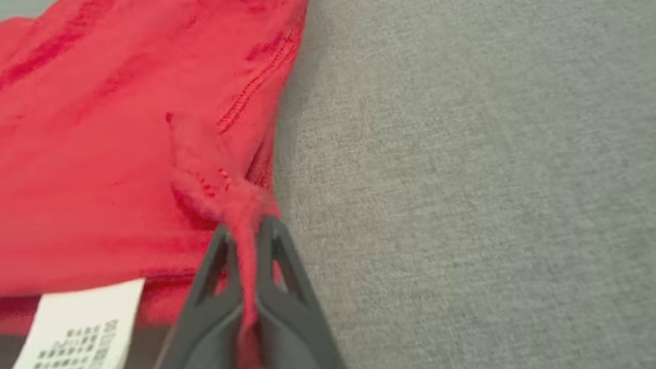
In three-dimensional space, how far apart are the point at (362, 120) and the point at (165, 36) in meters?
=> 0.107 m
Which is further into the scene, the point at (263, 49) or the point at (121, 179)?
=> the point at (263, 49)
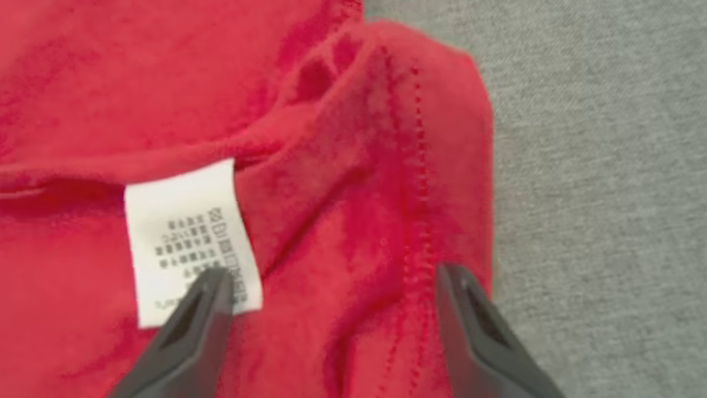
In three-dimensional space, how far apart are the point at (575, 257) and the rectangular label at pixel (179, 233) in meters?
=> 0.083 m
Which is further into the scene, the point at (575, 257) or the point at (152, 382)?
=> the point at (575, 257)
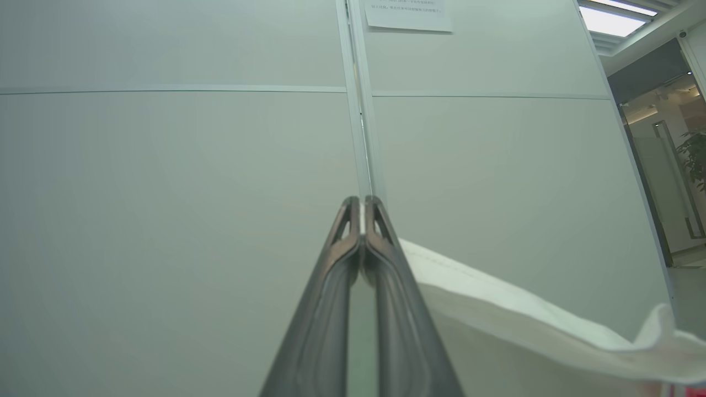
In three-dimensional space, how far apart are the point at (319, 196) and the pale panelled wall at pixel (166, 193) in meters?
=> 0.354 m
Which is further into the scene, the point at (181, 324) or the point at (448, 166)?
=> the point at (448, 166)
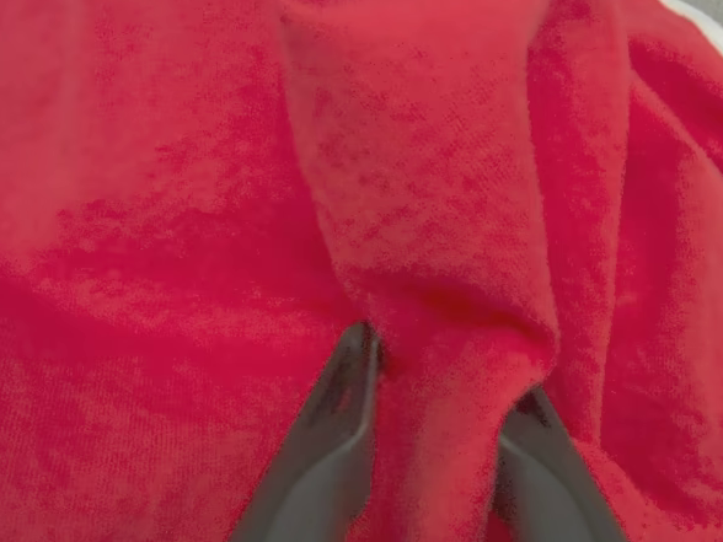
In three-dimensional space, how far apart are the red garment at pixel (90, 255) and the point at (44, 255) in meters?
=> 0.008 m
